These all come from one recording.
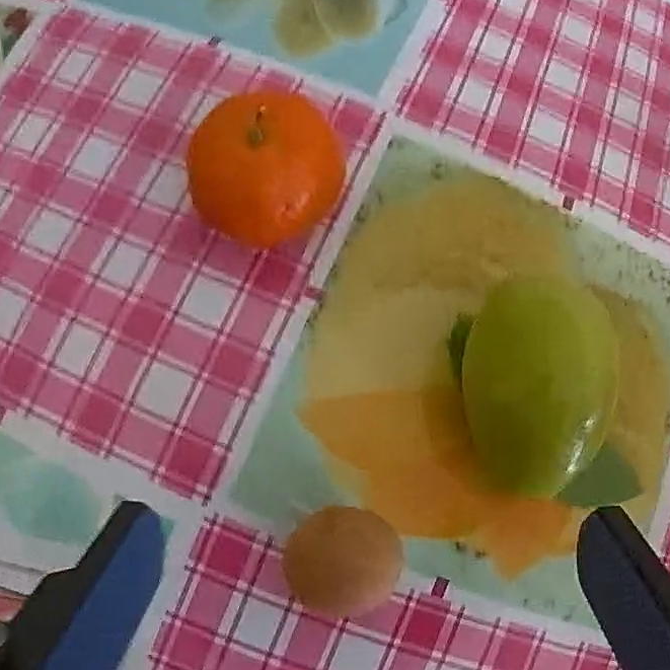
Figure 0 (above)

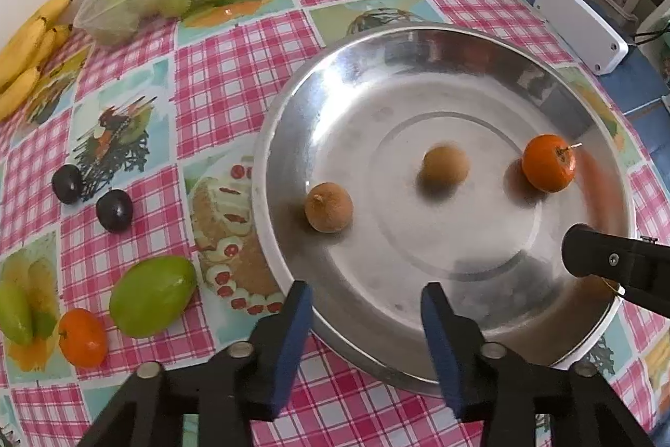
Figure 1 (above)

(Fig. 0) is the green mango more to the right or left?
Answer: right
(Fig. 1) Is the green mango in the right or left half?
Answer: left
